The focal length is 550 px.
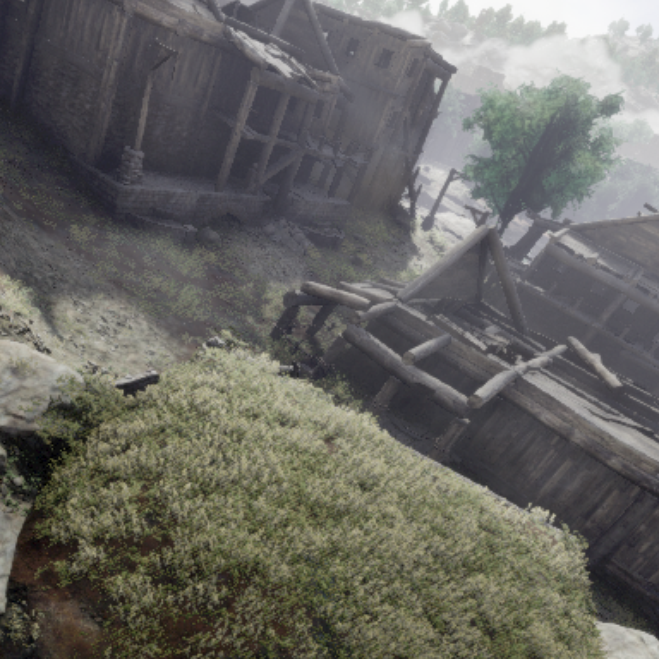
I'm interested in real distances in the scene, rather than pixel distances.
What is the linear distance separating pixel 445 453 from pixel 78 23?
1980 cm

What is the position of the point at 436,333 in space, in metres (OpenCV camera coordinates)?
(3.37, 0.27, 18.78)

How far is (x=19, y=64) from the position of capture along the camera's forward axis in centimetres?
2196

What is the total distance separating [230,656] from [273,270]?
20071 mm

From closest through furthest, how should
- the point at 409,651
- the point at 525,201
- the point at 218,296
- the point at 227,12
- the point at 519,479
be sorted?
the point at 409,651, the point at 519,479, the point at 218,296, the point at 227,12, the point at 525,201

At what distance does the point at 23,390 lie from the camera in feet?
26.7

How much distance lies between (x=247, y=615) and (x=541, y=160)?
142ft

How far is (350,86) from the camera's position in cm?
3621

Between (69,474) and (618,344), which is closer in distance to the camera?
(69,474)

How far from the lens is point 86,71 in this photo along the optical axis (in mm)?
20606

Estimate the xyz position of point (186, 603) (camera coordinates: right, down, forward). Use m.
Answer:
(-1.64, 3.13, 5.76)

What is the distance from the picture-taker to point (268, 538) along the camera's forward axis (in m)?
6.84

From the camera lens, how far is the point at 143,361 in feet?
47.9

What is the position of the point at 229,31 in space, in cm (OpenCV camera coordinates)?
(-421, -1169, 2342)

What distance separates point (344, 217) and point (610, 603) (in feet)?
77.0

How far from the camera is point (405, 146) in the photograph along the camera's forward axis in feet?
131

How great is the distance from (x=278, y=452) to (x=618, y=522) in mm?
12307

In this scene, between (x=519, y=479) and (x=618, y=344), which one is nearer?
(x=519, y=479)

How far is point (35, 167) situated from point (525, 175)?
1393 inches

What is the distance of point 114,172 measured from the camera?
70.9ft

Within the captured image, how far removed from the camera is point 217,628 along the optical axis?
18.6 ft

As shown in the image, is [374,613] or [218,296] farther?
[218,296]

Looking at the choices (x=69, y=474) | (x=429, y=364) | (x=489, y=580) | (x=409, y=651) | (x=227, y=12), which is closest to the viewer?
(x=409, y=651)
